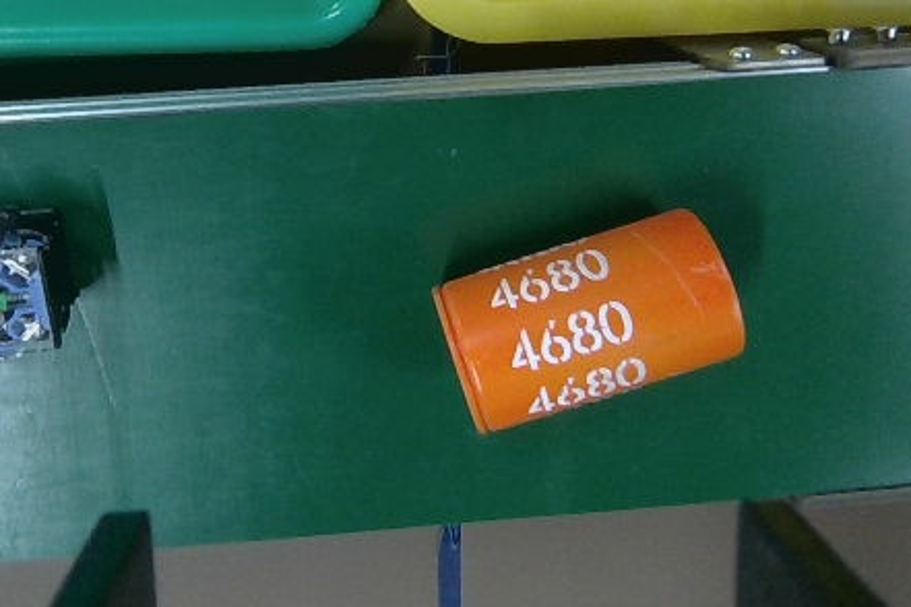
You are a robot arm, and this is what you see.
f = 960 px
Query: Please report the left/right offset of the orange cylinder near (585, 321) from the gripper. Answer in cm. Just the number. Count right as positive.
Result: +4.9
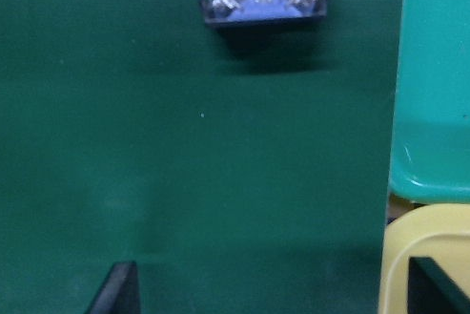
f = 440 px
Query: Please report the left/right offset of the green tray near (467, 138) from the gripper. Answer in cm. Just the number. Count right as positive.
Result: +10.1
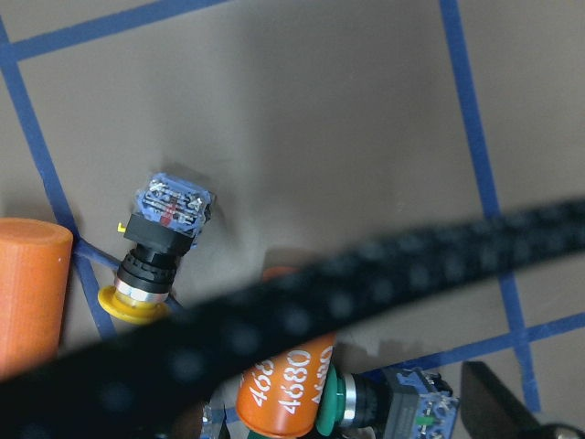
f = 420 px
Query: Please report the left/right offset of the orange cylinder near (35, 247) from the gripper. Answer in cm. Just the number. Count right as positive.
Result: -14.0
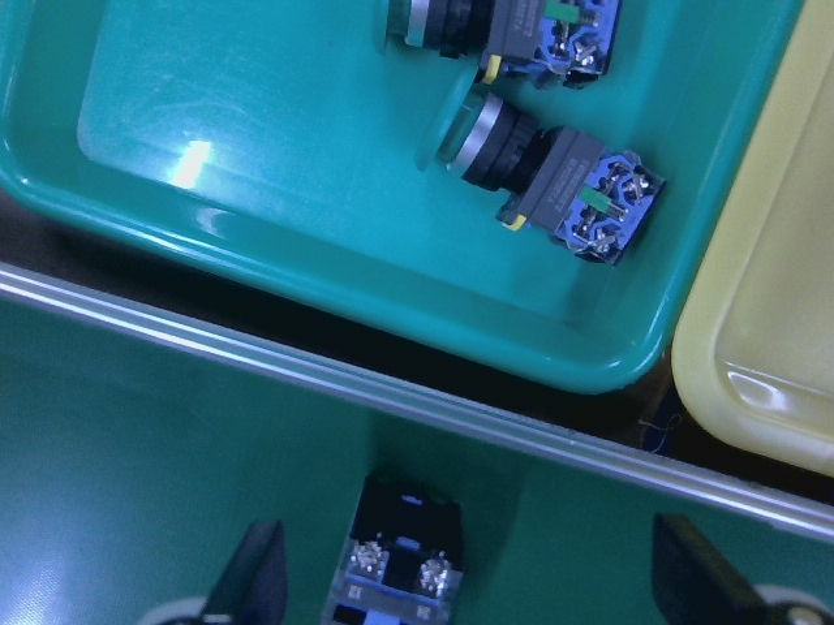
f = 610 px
Query: Please report the left/right offset of the green tray near (236, 137) from the gripper. Answer in cm. Just the number. Count right as positive.
Result: -8.0
